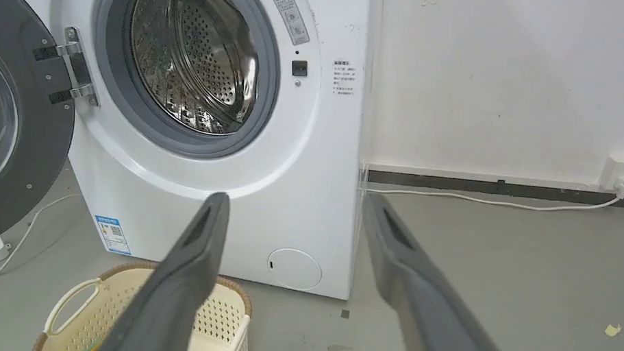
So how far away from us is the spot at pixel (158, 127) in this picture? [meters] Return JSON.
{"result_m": 0.634}
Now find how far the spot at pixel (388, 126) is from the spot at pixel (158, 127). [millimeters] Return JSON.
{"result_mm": 692}
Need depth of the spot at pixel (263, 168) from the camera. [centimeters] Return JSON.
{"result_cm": 59.6}
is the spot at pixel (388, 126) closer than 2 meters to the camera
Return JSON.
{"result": true}
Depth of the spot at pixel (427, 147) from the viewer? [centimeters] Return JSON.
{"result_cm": 107.6}
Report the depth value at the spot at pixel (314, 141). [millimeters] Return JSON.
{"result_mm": 531}
